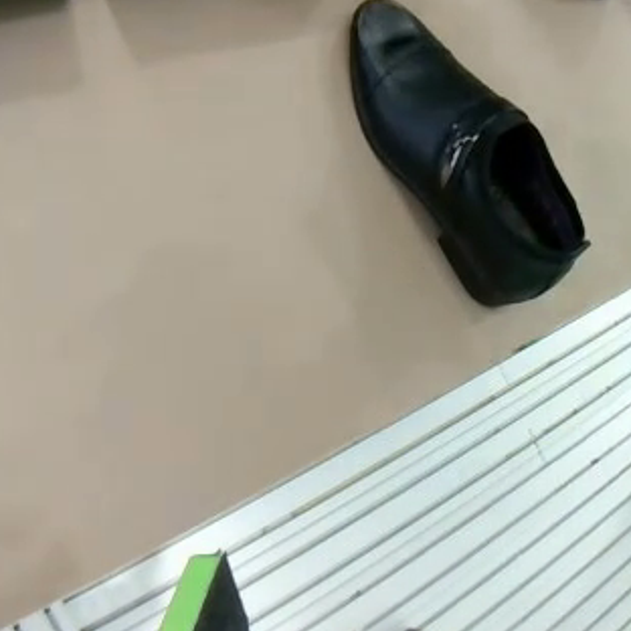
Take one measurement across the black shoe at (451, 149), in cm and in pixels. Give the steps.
Real size ~ 10.0 cm
Edges: (402, 182), (513, 108)
Apparent size = sqrt((513 - 402)**2 + (182 - 108)**2) = 133 px
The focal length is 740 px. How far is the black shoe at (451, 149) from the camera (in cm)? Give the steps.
Depth = focal length * real size / apparent size = 740 * 10.0 / 133 = 55.6 cm
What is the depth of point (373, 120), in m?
0.549
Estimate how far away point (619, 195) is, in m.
0.691
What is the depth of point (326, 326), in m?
0.512
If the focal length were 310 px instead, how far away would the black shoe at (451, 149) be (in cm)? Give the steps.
Depth = focal length * real size / apparent size = 310 * 10.0 / 133 = 23.3 cm
